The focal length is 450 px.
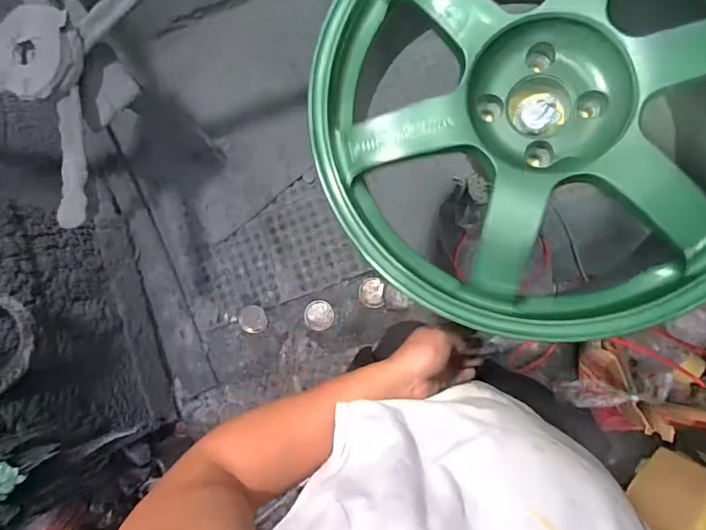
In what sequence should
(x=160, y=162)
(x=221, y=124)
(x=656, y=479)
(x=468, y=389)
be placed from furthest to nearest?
(x=221, y=124) > (x=160, y=162) > (x=656, y=479) > (x=468, y=389)

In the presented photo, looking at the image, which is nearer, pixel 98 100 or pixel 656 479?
pixel 98 100

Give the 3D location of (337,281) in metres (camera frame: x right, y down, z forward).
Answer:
(-0.053, 0.056, 1.520)

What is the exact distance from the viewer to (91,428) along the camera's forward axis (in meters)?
1.13

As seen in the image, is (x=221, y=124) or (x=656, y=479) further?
(x=221, y=124)

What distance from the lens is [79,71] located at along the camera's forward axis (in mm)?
865

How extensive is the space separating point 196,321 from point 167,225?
36.2cm

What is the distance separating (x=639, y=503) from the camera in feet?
4.43

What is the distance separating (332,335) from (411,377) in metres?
1.01

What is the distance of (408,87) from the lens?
636mm

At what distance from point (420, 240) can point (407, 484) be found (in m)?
1.23

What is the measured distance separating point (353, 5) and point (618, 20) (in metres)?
0.67

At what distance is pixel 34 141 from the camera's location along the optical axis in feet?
4.41

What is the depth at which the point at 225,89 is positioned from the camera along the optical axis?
1729mm

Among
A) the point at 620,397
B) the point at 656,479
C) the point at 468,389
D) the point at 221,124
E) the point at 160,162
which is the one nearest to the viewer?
the point at 468,389

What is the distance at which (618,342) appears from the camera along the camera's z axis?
1.25 metres

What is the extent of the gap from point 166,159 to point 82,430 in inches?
35.86

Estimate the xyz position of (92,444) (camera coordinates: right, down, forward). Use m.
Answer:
(-0.593, 0.409, 1.018)

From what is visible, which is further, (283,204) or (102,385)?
(283,204)

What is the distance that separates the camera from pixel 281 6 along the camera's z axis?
1665mm

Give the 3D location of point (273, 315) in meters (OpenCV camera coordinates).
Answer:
(-0.272, 0.175, 1.539)

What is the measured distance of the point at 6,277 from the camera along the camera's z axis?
3.326 feet

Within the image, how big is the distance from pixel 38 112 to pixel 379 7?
4.405ft
